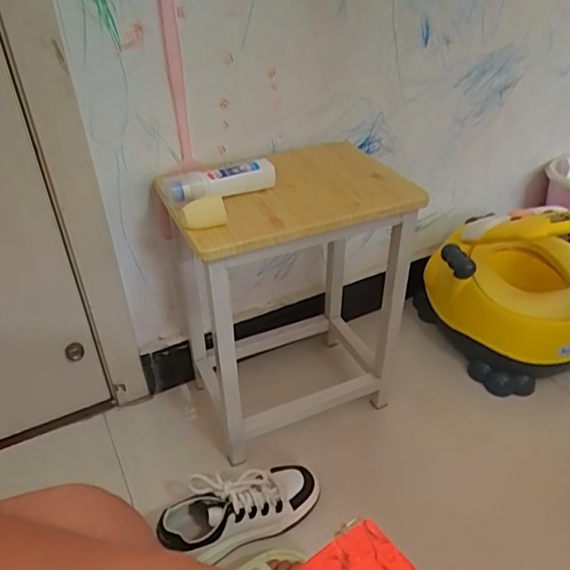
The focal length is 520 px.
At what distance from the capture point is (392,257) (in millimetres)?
782

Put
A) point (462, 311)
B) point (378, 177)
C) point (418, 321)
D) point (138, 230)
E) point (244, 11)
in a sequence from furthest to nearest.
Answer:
point (418, 321), point (462, 311), point (138, 230), point (378, 177), point (244, 11)

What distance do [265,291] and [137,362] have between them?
0.902ft

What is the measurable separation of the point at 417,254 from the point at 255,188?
56.2 cm

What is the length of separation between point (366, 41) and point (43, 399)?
0.88 meters

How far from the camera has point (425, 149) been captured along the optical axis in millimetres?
1013

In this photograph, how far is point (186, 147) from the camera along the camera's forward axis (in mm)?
719

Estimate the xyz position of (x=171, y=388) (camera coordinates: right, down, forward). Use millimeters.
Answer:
(-221, 201, 1015)

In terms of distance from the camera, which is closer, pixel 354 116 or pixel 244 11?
pixel 244 11

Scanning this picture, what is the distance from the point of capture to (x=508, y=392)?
0.98 meters

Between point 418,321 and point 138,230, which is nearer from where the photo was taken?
point 138,230

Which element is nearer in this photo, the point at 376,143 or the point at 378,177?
the point at 378,177

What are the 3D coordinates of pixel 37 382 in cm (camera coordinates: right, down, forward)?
(-47.9, 18.9, 100.9)

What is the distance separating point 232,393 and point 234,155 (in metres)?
0.37

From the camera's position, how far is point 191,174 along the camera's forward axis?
0.70m

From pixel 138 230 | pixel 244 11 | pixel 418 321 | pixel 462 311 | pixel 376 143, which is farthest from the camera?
pixel 418 321

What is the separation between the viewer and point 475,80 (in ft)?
3.24

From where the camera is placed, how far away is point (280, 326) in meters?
1.05

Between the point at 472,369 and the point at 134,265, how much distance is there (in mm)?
691

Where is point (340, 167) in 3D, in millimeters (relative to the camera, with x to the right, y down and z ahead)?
(81, -170, 754)

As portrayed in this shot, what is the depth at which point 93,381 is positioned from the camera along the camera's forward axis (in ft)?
3.32

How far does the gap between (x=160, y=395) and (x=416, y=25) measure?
31.45 inches

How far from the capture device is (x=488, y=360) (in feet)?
3.46
